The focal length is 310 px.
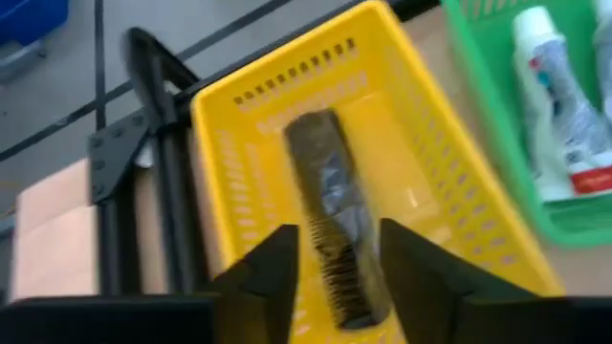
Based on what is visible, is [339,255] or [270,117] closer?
[339,255]

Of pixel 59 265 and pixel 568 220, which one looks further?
pixel 59 265

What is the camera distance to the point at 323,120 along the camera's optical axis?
0.181 metres

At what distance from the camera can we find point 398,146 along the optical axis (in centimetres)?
18.4

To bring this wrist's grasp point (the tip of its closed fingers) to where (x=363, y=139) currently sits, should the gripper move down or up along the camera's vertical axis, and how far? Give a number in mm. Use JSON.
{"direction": "up", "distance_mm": 42}

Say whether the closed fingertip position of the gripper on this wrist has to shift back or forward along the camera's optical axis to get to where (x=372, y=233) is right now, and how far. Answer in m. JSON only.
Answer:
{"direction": "forward", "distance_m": 0.048}

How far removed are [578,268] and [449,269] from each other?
121 mm

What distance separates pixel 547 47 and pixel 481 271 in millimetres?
135

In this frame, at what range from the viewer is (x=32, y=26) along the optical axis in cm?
193.1

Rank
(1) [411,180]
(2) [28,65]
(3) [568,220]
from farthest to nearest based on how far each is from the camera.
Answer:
(2) [28,65] → (1) [411,180] → (3) [568,220]

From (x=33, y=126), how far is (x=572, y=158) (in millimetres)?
2288

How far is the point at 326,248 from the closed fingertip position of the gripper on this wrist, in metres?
0.049

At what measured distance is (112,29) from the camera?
175.8 centimetres

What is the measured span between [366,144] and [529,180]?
0.094 meters

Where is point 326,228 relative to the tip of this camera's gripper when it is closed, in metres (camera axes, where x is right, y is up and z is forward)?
(-0.001, -0.008, 0.048)

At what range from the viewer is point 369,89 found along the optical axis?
195mm

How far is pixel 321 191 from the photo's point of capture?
0.537 feet

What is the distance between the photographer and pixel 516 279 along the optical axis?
111 mm

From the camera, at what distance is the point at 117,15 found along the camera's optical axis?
1783 millimetres

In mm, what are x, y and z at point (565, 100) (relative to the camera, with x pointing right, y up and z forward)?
(120, 35, 143)

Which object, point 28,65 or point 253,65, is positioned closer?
point 253,65

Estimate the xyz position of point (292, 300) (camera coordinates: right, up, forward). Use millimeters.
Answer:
(-5, -35, 88)

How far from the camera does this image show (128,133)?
0.756 feet

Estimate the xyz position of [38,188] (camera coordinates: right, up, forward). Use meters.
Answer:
(-0.249, -0.012, 0.283)

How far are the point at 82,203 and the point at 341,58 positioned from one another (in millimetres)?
242

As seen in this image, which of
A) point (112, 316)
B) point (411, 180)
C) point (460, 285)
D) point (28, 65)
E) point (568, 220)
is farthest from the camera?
point (28, 65)

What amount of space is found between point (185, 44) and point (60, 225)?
1475mm
